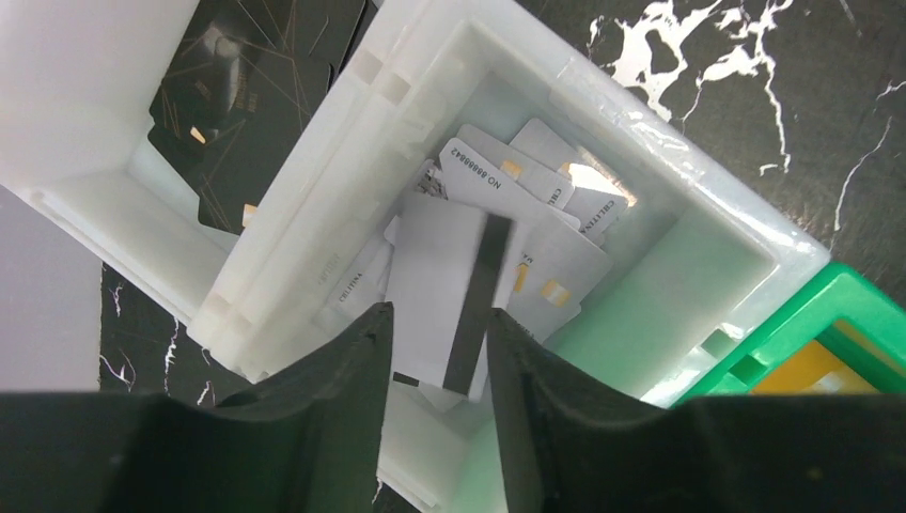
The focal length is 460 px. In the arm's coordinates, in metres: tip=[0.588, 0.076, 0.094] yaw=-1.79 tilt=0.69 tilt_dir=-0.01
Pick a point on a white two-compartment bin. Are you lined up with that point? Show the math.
White two-compartment bin: pixel (457, 63)
Where the gripper would land if lowered straight down: (460, 276)
Gap right in the image ≈ 0.007 m
Gap up in the image ≈ 0.075 m
Image right, in the arm's axes = (cos(yaw), sin(yaw)) = (cos(-1.79), sin(-1.79)) = (-0.217, -0.976)
Image up, in the arm's axes = (-sin(yaw), cos(yaw)) = (0.976, -0.217)
Move = gap right · image right + gap up · image up = 0.007 · (-0.217, -0.976) + 0.075 · (0.976, -0.217) = (0.072, -0.023) m
Goal = tip + move = (0.588, 0.076) + (0.072, -0.023) = (0.660, 0.053) m
Length of the move = √(0.072² + (-0.023)²) = 0.076 m
Lined up (within 0.02 m)? 0.076 ≥ 0.02, so no
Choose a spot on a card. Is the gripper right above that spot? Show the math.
Card: pixel (548, 186)
Where the gripper would land if lowered straight down: (460, 276)
Gap right in the image ≈ 0.036 m
Gap up in the image ≈ 0.039 m
Image right, in the arm's axes = (cos(yaw), sin(yaw)) = (cos(-1.79), sin(-1.79)) = (-0.217, -0.976)
Image up, in the arm's axes = (-sin(yaw), cos(yaw)) = (0.976, -0.217)
Move = gap right · image right + gap up · image up = 0.036 · (-0.217, -0.976) + 0.039 · (0.976, -0.217) = (0.030, -0.044) m
Goal = tip + move = (0.588, 0.076) + (0.030, -0.044) = (0.618, 0.032) m
Length of the move = √(0.030² + (-0.044)²) = 0.053 m
Lined up (within 0.02 m)? 0.053 ≥ 0.02, so no
